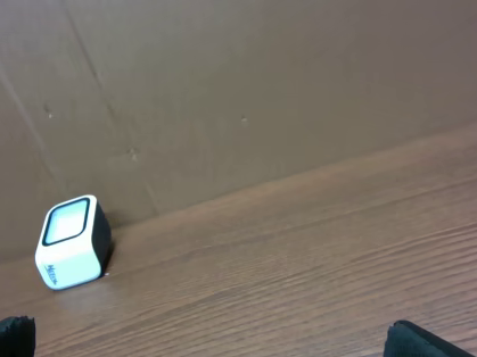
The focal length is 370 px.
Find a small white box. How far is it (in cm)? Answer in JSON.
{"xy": [73, 246], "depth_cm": 51.1}
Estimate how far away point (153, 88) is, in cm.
56.6
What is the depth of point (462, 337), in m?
0.269
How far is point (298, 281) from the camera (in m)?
0.382
